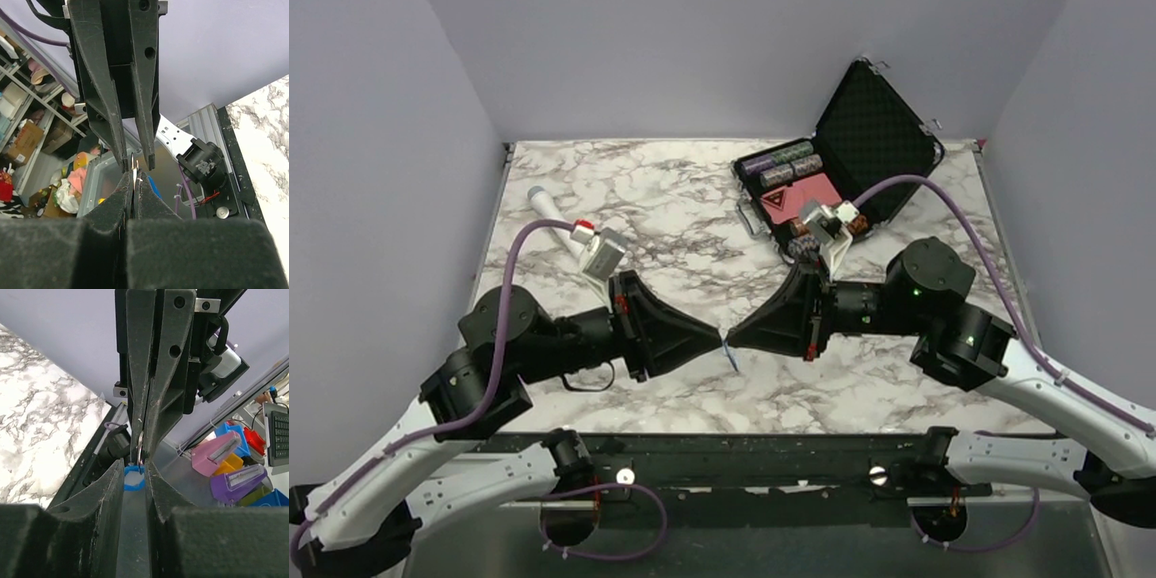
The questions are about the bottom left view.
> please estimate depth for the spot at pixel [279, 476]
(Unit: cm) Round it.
About 261 cm
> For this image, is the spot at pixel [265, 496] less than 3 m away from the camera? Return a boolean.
True
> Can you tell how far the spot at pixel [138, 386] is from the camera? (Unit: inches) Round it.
About 7 in
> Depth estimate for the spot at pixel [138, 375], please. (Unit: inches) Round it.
About 7 in
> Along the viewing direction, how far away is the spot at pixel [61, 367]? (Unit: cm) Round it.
About 85 cm
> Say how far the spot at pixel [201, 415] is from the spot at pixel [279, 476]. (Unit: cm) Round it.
About 226 cm
